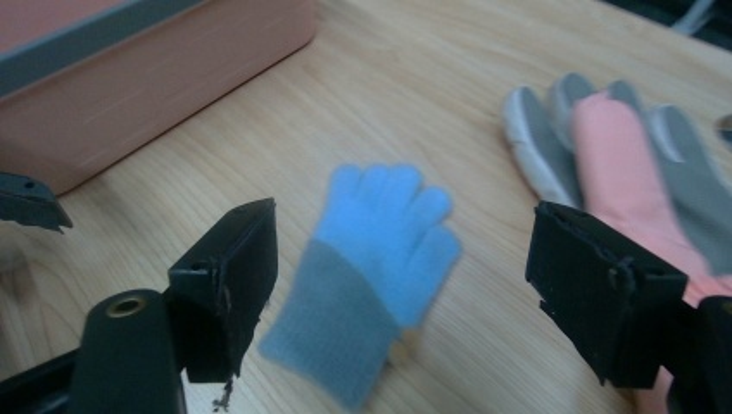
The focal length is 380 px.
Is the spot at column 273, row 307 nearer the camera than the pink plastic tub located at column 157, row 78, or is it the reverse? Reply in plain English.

Closer: the spot at column 273, row 307

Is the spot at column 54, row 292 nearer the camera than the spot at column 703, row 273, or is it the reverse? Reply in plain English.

Closer: the spot at column 703, row 273

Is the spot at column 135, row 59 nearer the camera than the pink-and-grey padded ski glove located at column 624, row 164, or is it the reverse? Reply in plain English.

Closer: the pink-and-grey padded ski glove located at column 624, row 164

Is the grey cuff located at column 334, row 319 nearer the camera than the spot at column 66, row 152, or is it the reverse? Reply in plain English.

Closer: the grey cuff located at column 334, row 319

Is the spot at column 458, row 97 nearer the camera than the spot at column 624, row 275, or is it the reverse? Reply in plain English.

Closer: the spot at column 624, row 275

